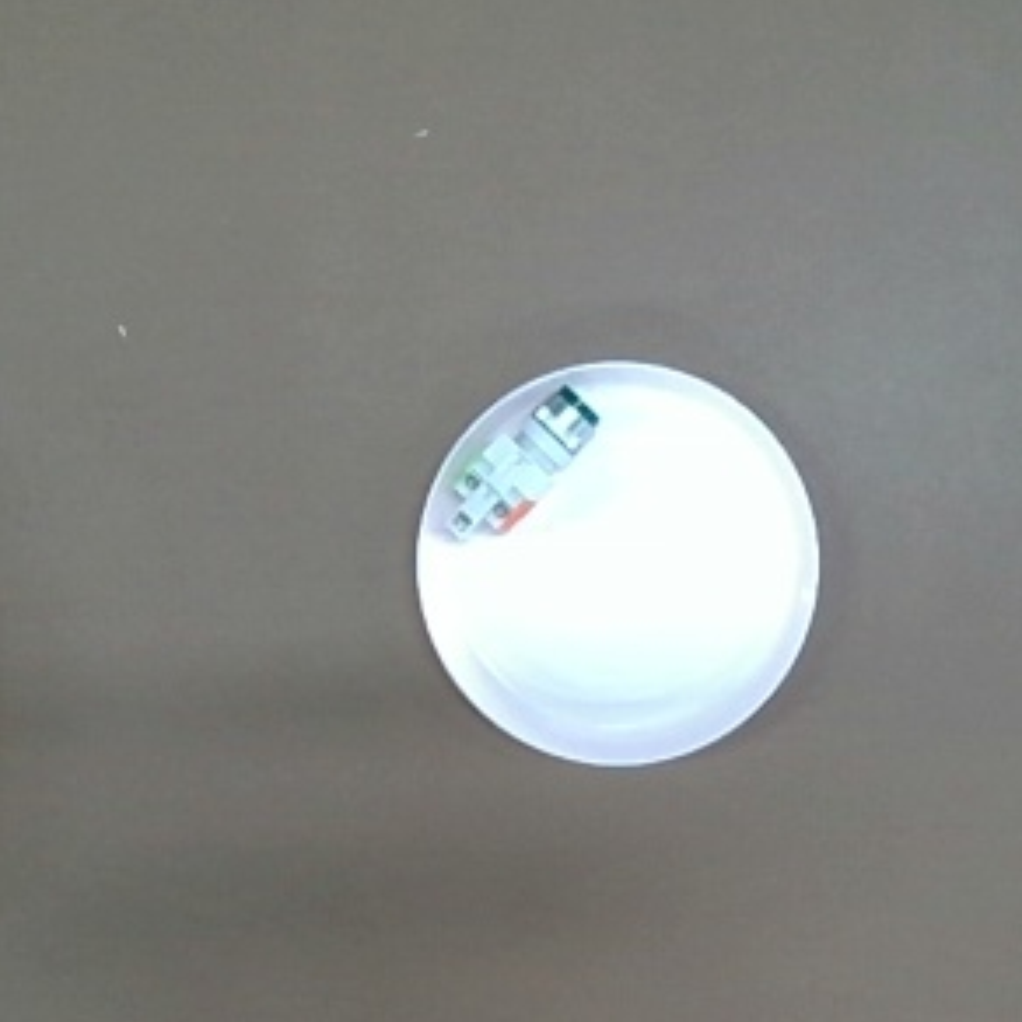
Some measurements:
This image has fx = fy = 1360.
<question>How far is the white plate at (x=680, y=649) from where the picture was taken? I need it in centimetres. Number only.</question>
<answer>64.0</answer>
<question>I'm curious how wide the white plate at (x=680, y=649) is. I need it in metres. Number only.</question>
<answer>0.186</answer>
